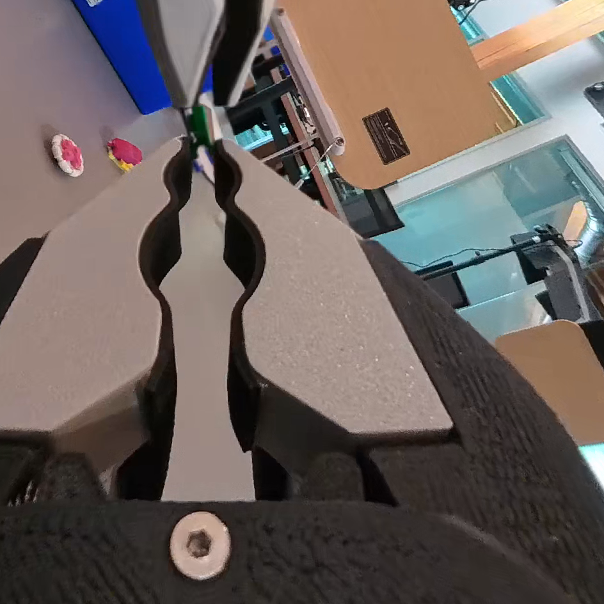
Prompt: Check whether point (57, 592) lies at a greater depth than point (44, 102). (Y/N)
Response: N

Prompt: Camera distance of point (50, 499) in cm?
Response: 5.9

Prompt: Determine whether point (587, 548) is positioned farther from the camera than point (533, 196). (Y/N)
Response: N

